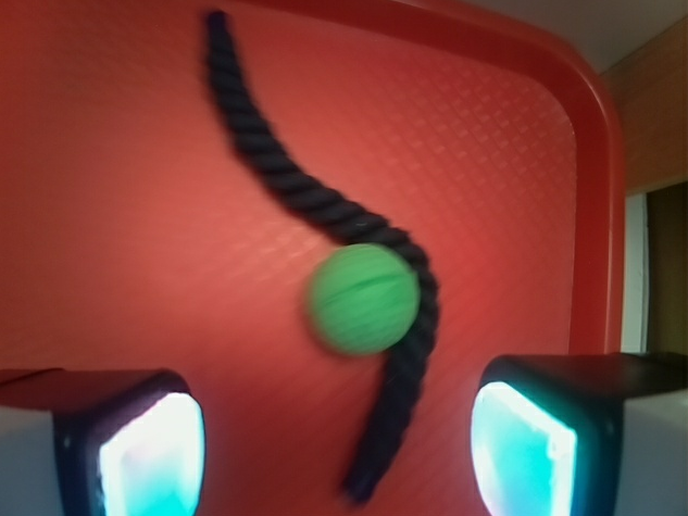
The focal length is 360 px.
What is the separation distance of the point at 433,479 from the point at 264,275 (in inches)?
4.75

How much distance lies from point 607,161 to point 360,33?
0.14m

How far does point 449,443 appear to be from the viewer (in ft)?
0.54

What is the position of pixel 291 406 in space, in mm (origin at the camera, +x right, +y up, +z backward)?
(-22, -64, -151)

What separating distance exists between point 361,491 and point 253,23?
22.1 centimetres

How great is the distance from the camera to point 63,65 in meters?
0.15

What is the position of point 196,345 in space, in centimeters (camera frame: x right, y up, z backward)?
(-6.1, -3.7, -14.5)

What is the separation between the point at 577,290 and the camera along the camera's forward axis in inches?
7.30

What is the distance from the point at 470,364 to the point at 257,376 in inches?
3.89

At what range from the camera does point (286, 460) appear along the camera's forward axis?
148mm

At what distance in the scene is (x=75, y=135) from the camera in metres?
0.14

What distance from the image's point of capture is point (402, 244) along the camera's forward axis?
16.0cm

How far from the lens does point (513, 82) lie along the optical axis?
19.6 cm

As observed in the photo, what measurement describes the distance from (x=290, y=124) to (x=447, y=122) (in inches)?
3.15

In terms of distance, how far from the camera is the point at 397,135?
0.18 m

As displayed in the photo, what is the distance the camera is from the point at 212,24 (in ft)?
0.52

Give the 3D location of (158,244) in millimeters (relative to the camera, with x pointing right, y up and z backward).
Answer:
(-78, 6, -146)

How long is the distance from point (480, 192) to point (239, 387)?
14.7 centimetres
